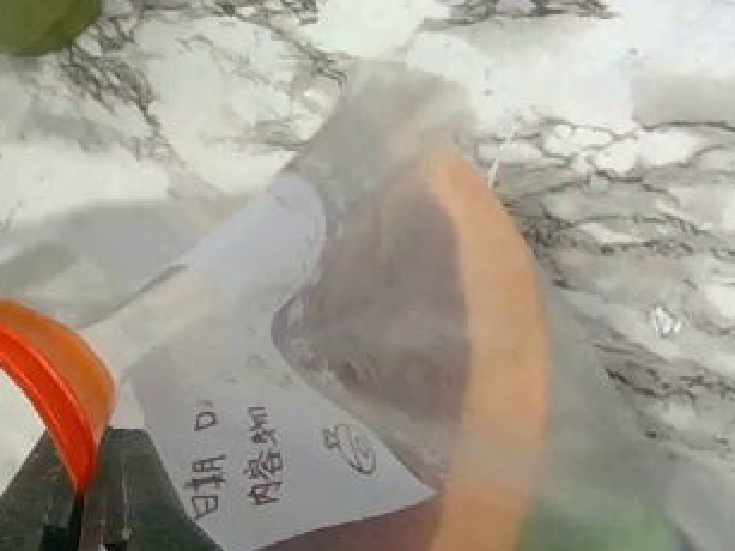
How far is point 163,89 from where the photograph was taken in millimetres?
490

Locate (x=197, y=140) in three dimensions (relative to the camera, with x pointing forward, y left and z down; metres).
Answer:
(0.478, 0.079, -0.063)

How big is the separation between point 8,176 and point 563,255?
0.285 m

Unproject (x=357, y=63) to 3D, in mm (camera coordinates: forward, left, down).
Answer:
(452, 6, -89)

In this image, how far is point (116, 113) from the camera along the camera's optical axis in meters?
0.500

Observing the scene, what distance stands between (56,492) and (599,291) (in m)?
0.310

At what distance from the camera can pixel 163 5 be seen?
1.639 ft

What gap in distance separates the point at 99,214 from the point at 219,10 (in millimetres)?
111

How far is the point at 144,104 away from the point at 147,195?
0.046 metres

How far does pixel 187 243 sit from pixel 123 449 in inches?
13.70

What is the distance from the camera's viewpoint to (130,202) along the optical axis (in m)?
0.487

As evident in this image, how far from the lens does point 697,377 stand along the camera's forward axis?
38.0 cm

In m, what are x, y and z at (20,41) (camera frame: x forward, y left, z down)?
(0.499, 0.172, -0.117)

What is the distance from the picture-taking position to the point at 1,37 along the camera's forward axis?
486 mm

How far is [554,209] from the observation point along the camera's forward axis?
0.409 metres

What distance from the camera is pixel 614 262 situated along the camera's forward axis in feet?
1.304

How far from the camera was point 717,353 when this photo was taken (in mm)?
378
